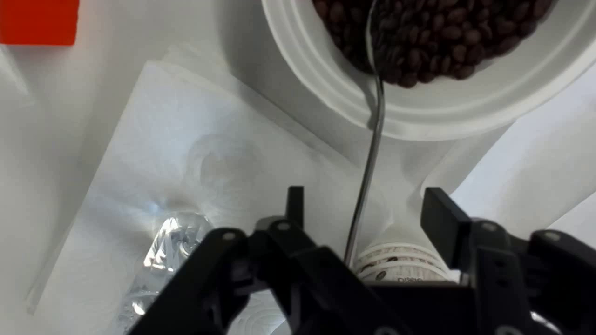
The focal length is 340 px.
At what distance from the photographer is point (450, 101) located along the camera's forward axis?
179mm

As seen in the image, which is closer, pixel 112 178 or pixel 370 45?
pixel 370 45

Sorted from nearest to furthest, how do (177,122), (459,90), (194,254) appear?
(194,254) → (459,90) → (177,122)

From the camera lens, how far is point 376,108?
0.564ft

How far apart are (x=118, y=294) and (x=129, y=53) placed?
20.0 cm

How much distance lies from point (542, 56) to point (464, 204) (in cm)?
10.2

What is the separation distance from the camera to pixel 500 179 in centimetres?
22.3

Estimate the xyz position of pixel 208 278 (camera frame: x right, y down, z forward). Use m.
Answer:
(-0.026, 0.030, 0.095)

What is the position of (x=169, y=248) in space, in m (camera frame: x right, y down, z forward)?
(-0.094, 0.057, 0.244)

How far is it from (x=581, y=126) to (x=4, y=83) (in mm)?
368

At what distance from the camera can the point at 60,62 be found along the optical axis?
219mm

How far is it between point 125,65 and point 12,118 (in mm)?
96

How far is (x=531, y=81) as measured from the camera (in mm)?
162

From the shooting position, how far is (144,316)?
0.083 m

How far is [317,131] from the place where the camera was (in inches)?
8.91

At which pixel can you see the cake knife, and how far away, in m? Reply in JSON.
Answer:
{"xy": [378, 125], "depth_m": 0.166}

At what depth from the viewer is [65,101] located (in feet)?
0.753

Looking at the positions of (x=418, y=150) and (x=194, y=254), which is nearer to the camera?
(x=194, y=254)
